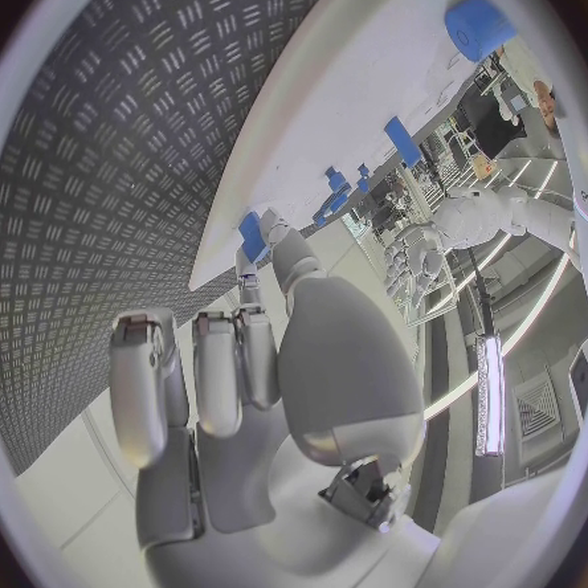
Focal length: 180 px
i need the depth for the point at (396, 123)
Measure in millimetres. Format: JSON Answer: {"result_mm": 109}
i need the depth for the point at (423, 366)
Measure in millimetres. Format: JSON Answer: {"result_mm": 2149}
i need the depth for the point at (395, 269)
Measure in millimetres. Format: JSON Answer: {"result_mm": 332}
